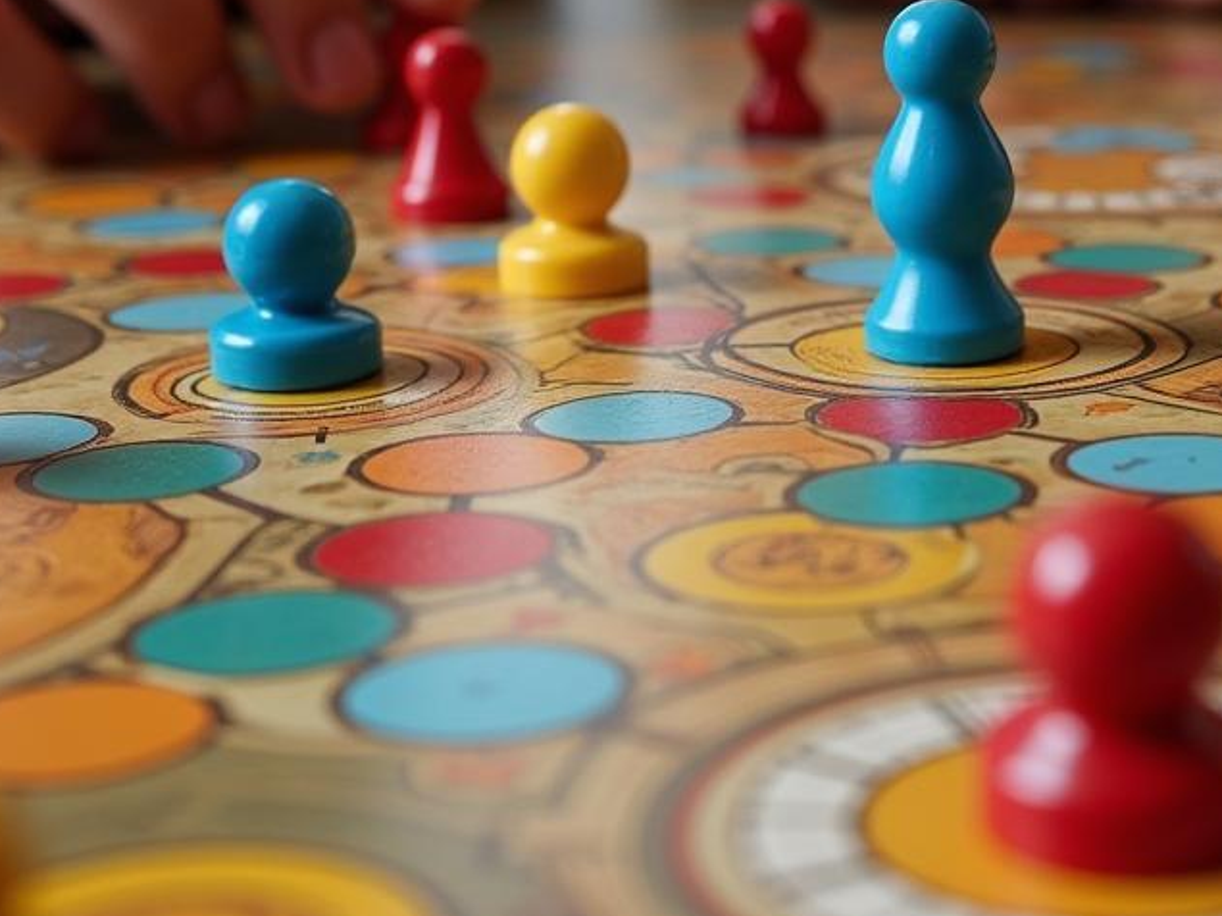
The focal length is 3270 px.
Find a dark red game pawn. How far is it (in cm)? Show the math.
Position in the image: (1119, 703)
Edge pixels: (1111, 499), (1126, 868)
Size in the image = sqrt((1126 - 1111)^2 + (868 - 499)^2) = 369 px
Real size: about 2.7 cm
Distance from the camera = focal length * real size / size in the image = 3270 * 2.7 / 369 = 23.9 cm
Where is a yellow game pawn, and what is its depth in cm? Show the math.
Position in the image: (570, 210)
Edge pixels: (564, 101), (574, 297)
Size in the image = sqrt((574 - 564)^2 + (297 - 101)^2) = 196 px
Real size: about 2.4 cm
Distance from the camera = focal length * real size / size in the image = 3270 * 2.4 / 196 = 40.0 cm
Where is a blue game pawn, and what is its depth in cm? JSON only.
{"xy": [941, 199], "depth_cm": 35.9}
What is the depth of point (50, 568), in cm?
29.4
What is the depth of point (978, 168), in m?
0.361
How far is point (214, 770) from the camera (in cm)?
25.1
